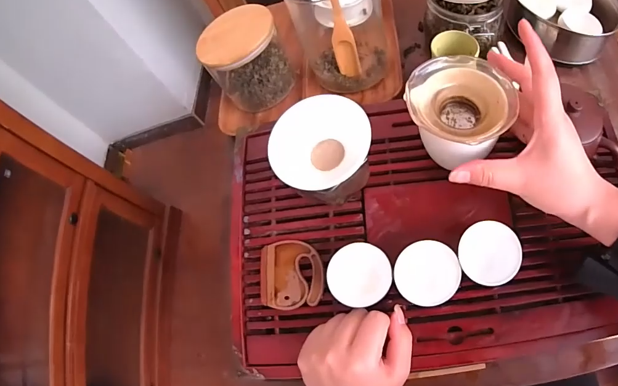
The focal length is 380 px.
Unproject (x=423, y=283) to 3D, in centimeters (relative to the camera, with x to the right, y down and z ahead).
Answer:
(8.9, 7.1, 28.1)

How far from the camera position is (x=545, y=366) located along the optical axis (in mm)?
299

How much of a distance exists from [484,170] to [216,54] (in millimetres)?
318

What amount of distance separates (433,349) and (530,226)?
15.0cm

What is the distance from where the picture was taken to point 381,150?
385 mm

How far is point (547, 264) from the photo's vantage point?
0.297m

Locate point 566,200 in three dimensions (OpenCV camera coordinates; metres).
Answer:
(0.181, 0.001, 0.224)

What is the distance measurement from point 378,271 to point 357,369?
96 mm

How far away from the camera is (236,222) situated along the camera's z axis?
0.402 meters

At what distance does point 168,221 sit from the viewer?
4.061ft

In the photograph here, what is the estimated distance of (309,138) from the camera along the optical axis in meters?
0.321

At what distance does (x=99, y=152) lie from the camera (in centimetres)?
138.4

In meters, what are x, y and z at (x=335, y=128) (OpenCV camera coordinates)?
(0.021, -0.055, 0.321)

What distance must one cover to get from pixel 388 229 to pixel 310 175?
0.334 feet

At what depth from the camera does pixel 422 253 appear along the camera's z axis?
0.287 metres

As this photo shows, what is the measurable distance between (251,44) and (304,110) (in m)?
0.148

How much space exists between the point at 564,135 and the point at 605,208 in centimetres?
6.2

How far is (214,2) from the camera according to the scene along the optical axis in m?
0.892
